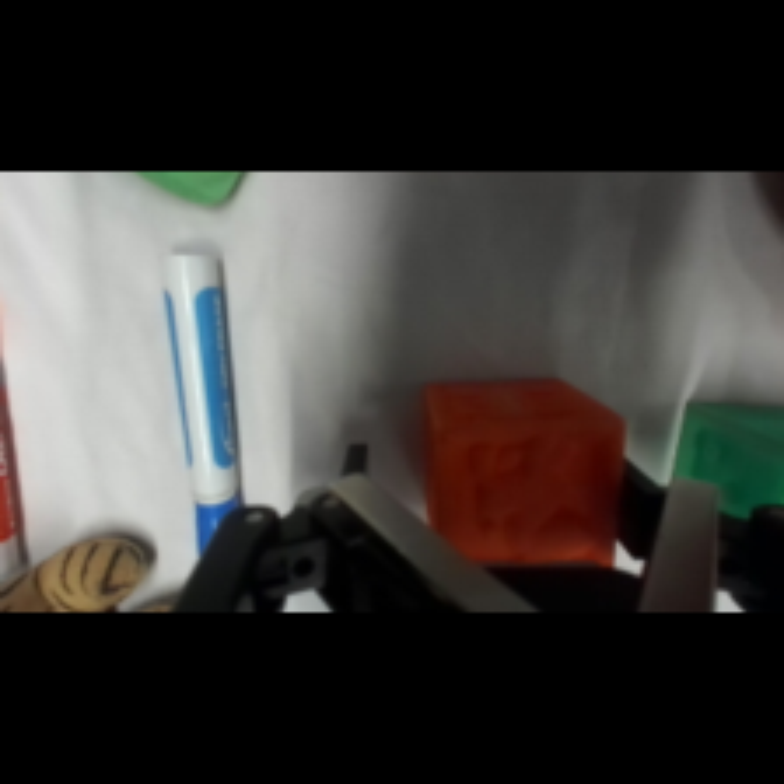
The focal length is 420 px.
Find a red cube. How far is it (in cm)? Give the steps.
Position in the image: (519, 470)
Edges: (428, 474), (621, 474)
Size in pixels = 621 - 428 = 193 px
True size ≈ 5.5 cm
Distance = focal length · true size / size in pixels = 420 · 5.5 / 193 = 12.0 cm
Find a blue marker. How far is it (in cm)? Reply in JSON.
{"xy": [194, 285], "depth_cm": 14.7}
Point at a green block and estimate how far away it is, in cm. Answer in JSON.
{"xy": [740, 449], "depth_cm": 15.1}
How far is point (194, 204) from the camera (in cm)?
15.4
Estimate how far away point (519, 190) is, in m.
0.152
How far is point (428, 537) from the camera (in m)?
0.087
